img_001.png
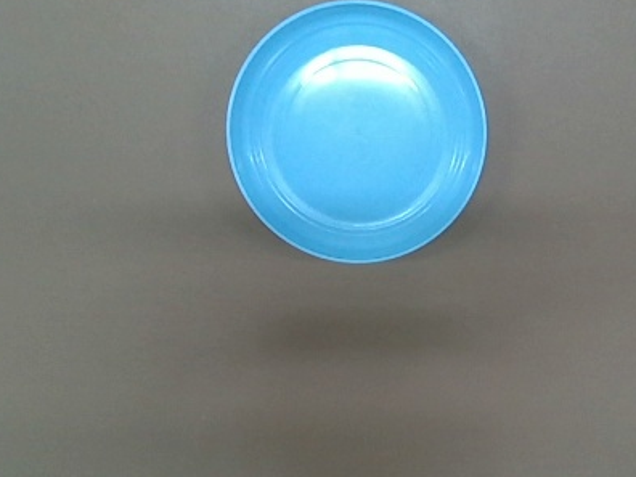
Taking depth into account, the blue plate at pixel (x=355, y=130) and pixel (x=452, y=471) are 321 millimetres apart.
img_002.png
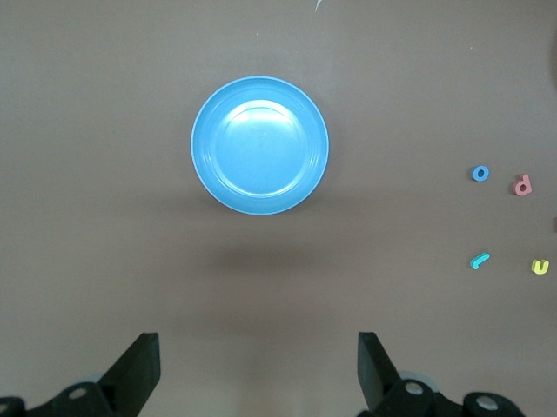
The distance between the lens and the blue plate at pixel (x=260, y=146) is 502 millimetres.
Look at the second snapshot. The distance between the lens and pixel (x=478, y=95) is 502 millimetres.
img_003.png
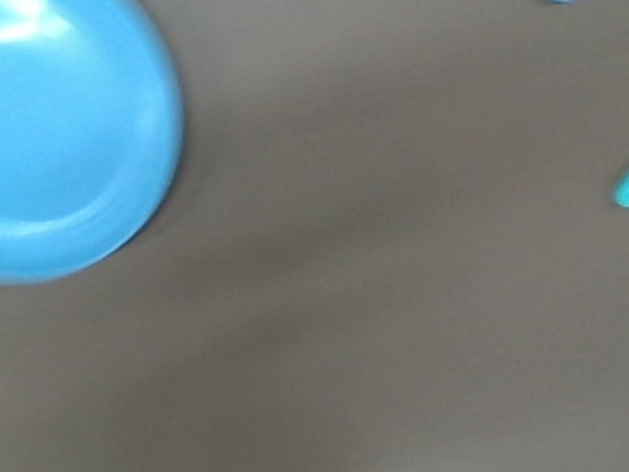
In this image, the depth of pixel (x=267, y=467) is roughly 529 millimetres.
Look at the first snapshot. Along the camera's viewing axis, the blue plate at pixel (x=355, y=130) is 494 millimetres out.
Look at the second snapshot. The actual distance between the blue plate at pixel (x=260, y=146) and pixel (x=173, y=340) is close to 362 millimetres.
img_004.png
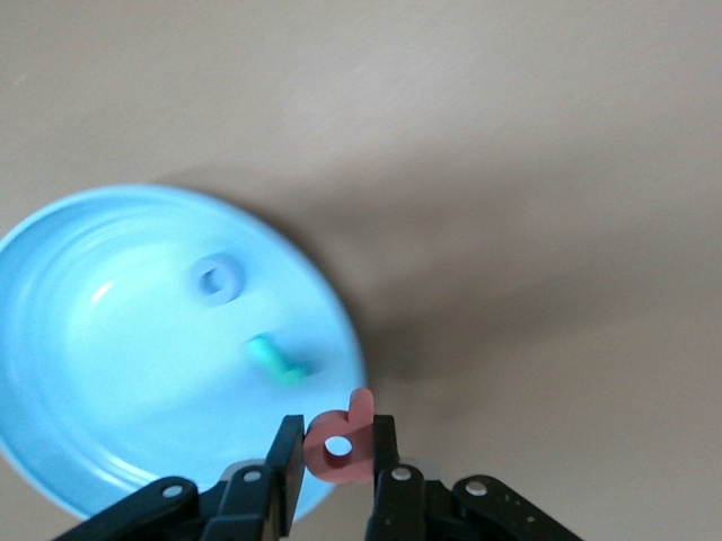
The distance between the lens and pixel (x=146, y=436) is 247 millimetres.
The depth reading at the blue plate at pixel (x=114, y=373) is 238 millimetres.
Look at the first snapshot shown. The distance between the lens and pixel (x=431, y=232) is 488 millimetres.
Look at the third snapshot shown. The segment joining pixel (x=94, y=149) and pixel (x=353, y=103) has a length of 164 millimetres.
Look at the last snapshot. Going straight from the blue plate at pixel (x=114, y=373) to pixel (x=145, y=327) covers 35 millimetres.
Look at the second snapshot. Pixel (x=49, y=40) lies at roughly 460 millimetres from the camera.
